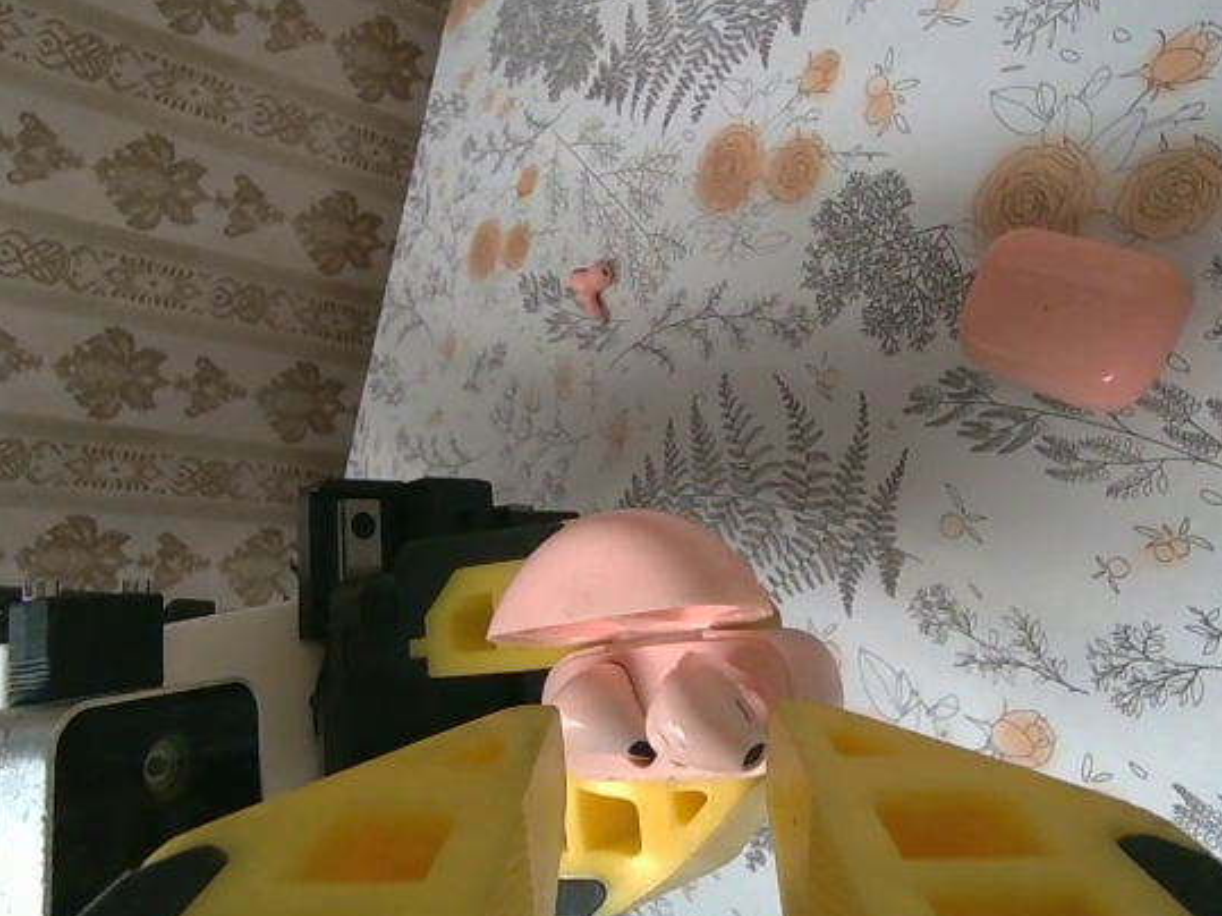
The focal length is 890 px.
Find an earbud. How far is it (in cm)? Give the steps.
Pixel: (706, 713)
Endpoints: (691, 768), (732, 667)
Size in the image = √((732 − 691)² + (768 − 667)²) = 109 px
Real size ≈ 1.4 cm
Depth = focal length × real size ÷ size in the image = 890 × 1.4 ÷ 109 = 11.4 cm
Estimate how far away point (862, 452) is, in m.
0.314
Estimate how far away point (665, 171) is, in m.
0.426
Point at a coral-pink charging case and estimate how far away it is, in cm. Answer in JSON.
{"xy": [640, 588], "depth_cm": 12.1}
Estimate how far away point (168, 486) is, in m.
0.677
